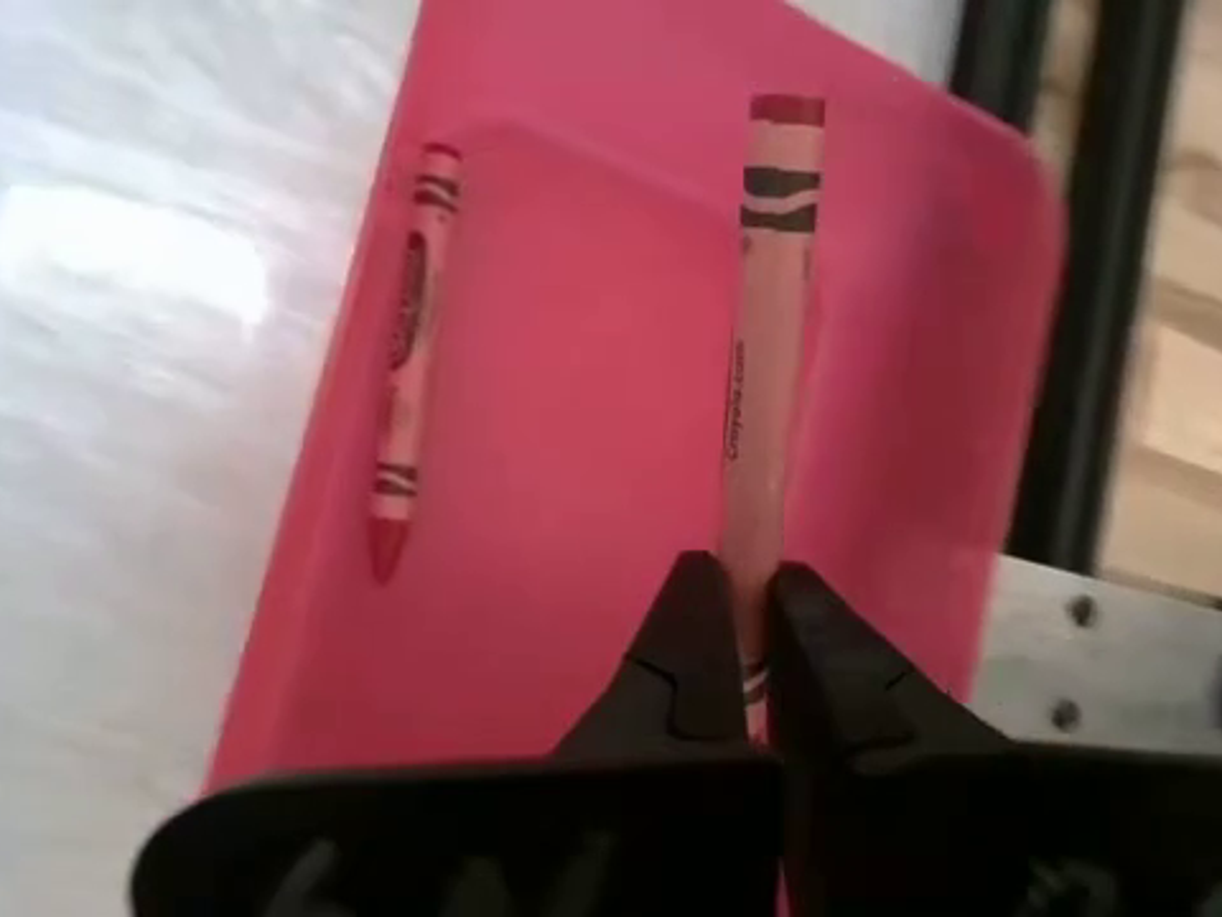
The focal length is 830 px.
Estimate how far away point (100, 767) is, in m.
0.150
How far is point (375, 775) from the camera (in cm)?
3.5
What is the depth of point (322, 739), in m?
0.166
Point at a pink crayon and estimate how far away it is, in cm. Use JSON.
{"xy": [393, 500], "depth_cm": 16.8}
